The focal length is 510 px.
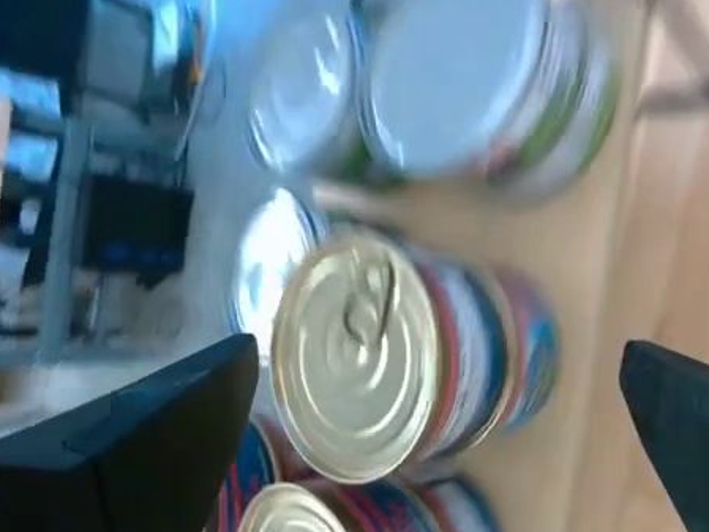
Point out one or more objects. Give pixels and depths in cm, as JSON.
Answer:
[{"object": "gold pull-tab tin", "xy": [356, 355], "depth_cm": 17.7}]

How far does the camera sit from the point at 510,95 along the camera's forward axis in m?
0.16

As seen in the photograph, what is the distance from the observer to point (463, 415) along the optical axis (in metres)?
0.17

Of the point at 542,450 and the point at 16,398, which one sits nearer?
the point at 542,450

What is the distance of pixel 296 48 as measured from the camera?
0.815 ft

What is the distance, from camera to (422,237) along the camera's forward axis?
264 millimetres

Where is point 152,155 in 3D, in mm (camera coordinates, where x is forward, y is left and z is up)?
(2848, 1084, 596)

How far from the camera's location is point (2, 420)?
12.429ft

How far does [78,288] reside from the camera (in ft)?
9.33

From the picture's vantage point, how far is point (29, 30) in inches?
99.79

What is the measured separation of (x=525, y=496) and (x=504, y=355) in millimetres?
76

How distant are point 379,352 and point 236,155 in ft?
7.50

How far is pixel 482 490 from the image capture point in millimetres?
223

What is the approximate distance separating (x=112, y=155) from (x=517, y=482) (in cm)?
292.7

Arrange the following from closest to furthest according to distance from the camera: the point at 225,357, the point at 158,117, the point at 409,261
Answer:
1. the point at 225,357
2. the point at 409,261
3. the point at 158,117

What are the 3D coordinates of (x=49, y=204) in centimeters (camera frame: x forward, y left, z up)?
(260.1, 148.1, 30.0)

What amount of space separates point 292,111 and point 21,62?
2.89 meters

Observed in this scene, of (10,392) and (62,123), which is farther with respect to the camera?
(10,392)
